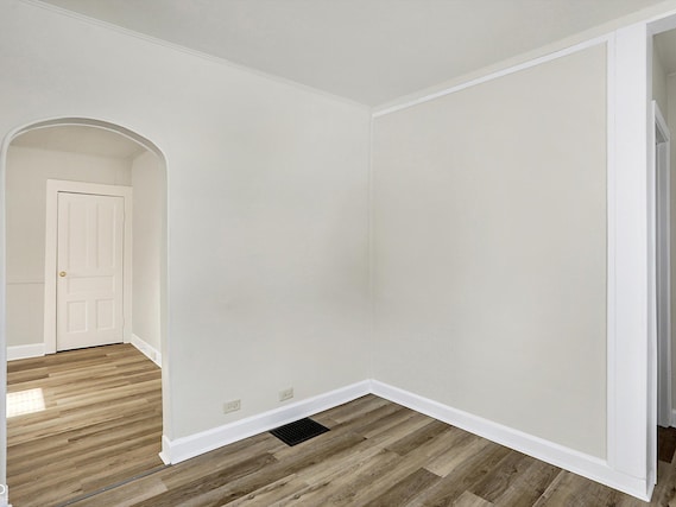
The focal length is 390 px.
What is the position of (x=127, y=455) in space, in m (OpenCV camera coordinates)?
(-1.42, 1.37, 2.71)

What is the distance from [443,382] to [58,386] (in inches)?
150

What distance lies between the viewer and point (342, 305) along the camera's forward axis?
3.58m

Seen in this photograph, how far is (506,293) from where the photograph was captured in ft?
9.05

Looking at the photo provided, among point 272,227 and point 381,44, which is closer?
point 381,44

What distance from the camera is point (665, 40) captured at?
247 centimetres

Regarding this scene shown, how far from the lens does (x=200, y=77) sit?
271cm

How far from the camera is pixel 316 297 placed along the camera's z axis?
339cm

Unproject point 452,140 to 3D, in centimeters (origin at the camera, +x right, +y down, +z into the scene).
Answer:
(91, -90, 308)

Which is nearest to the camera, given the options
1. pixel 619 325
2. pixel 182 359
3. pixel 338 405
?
pixel 619 325

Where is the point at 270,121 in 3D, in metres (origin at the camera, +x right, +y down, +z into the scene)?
(-0.52, -1.03, 3.07)

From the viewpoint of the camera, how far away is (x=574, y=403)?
2.43m

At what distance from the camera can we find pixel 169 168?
2.58 m

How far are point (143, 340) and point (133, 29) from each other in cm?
418

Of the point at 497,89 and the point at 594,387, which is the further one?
the point at 497,89

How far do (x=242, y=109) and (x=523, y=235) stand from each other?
2208 mm

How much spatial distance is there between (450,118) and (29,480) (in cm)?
375

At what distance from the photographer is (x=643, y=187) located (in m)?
2.13

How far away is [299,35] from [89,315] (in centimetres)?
507

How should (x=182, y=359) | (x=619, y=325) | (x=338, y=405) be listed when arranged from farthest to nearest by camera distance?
(x=338, y=405)
(x=182, y=359)
(x=619, y=325)

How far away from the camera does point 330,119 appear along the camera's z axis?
3459 millimetres

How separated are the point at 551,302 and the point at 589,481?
3.53ft
